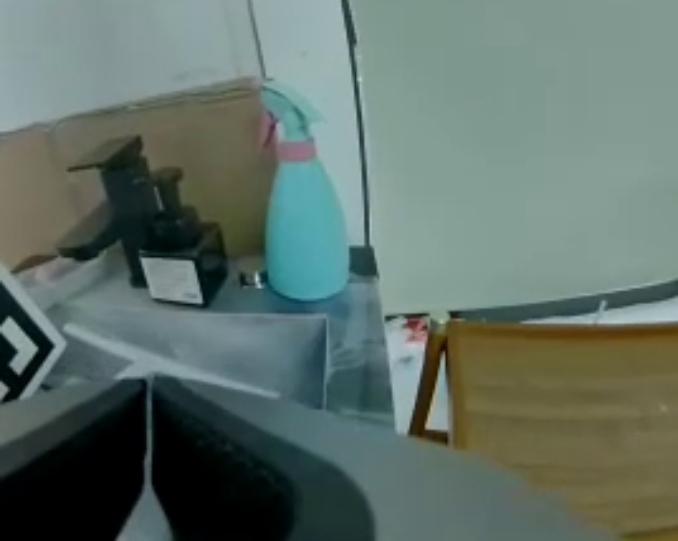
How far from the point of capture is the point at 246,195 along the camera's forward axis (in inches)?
17.06

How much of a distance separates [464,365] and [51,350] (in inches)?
18.01

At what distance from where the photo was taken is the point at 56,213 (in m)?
0.44

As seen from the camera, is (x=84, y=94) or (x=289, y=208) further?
(x=84, y=94)

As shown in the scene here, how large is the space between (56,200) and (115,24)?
27.1 cm

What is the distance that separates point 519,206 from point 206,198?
566mm

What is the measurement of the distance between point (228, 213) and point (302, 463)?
0.40 metres

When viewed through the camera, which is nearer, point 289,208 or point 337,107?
point 289,208

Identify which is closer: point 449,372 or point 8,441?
point 8,441

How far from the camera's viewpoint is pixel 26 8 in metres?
0.30

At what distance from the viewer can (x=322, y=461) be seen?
0.251ft

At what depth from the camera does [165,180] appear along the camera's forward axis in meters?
0.32

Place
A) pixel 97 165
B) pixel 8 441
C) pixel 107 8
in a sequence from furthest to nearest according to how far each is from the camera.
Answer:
pixel 107 8 → pixel 97 165 → pixel 8 441

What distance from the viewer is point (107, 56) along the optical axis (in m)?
0.36

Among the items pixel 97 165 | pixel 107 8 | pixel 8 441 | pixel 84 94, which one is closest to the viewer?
pixel 8 441

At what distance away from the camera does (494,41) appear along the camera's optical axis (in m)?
0.58

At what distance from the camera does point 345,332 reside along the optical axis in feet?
1.13

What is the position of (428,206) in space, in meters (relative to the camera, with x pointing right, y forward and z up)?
(0.159, 0.712, 0.109)

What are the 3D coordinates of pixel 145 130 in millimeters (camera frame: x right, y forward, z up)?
(-219, 389, 166)

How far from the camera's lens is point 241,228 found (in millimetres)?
454

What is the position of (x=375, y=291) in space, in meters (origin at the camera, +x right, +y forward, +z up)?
(0.035, 0.390, -0.020)

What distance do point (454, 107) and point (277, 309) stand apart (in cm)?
46.3

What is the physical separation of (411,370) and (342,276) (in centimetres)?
46.9
